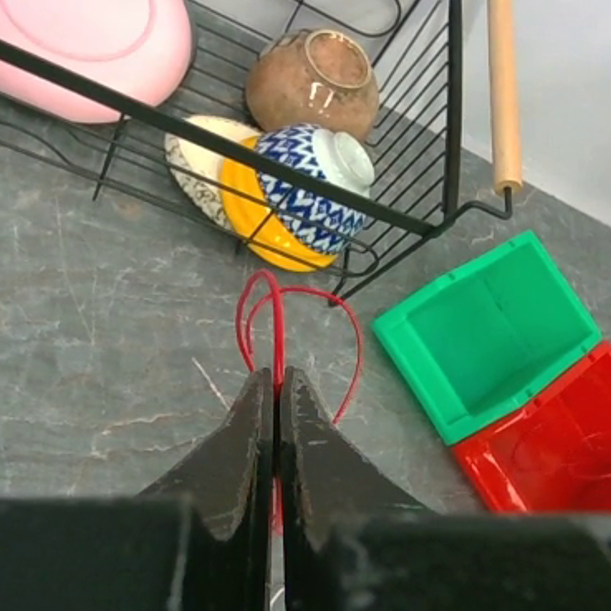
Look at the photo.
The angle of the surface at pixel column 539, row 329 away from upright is 2°.
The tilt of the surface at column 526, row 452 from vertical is 89°.
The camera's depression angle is 53°.
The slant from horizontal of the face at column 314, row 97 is 37°.
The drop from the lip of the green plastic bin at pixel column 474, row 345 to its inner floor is 76 millimeters.
